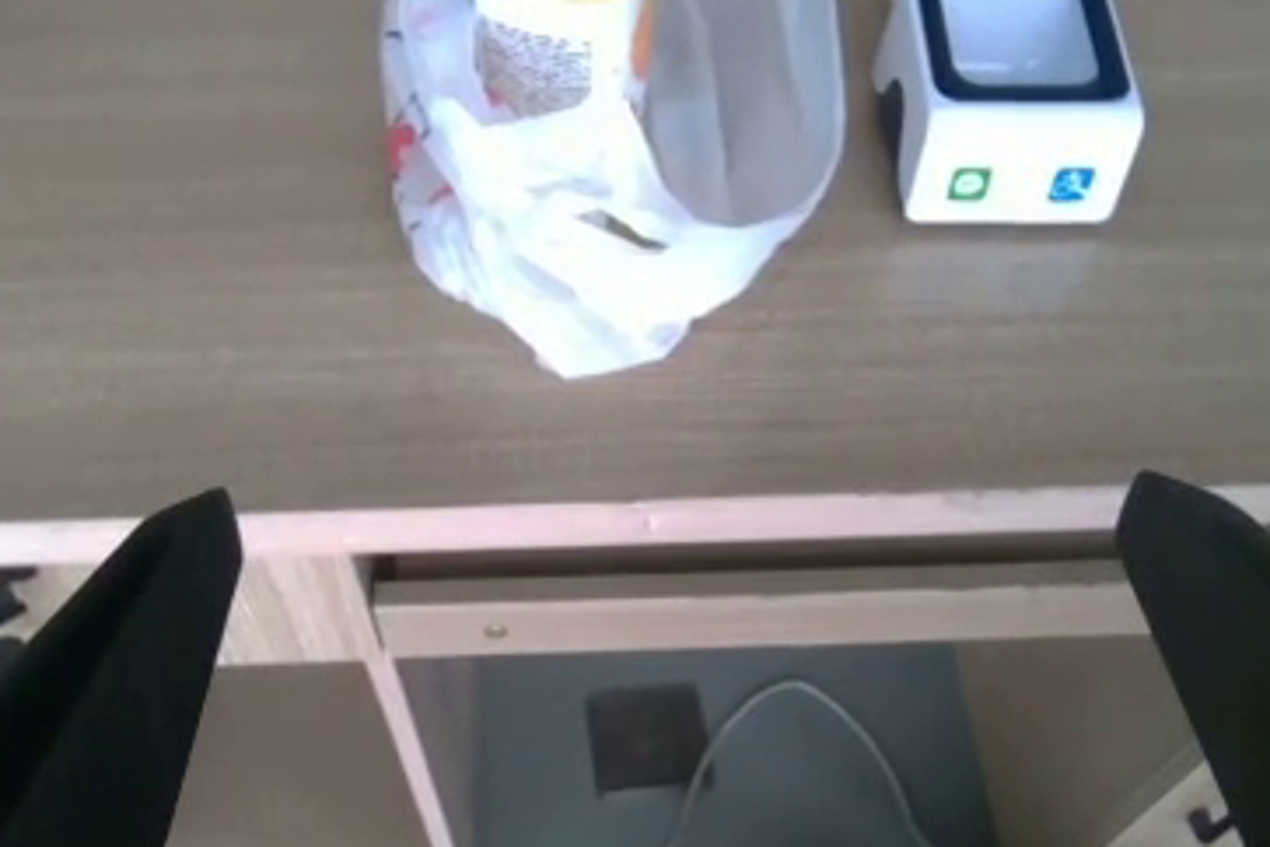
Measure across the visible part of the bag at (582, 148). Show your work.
Actual span ≈ 19.4 cm
Endpoints: (390, 148), (841, 148)
Span in the image = 841 - 390 = 451 px
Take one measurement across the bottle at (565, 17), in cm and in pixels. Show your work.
Actual span ≈ 6.1 cm
Endpoints: (481, 17), (648, 17)
Span in the image = 648 - 481 = 167 px
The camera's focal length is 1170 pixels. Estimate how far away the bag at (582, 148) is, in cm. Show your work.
Depth = focal length * actual span / span in the image = 1170 * 19.4 / 451 = 50.3 cm
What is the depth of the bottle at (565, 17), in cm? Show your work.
Depth = focal length * actual span / span in the image = 1170 * 6.1 / 167 = 42.7 cm
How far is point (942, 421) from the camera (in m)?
0.456
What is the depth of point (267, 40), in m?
0.600
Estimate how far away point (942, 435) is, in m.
0.452
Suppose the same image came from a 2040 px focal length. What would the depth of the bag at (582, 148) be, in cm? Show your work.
Depth = focal length * actual span / span in the image = 2040 * 19.4 / 451 = 87.8 cm
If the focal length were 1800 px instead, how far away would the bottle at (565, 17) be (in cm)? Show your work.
Depth = focal length * actual span / span in the image = 1800 * 6.1 / 167 = 65.7 cm
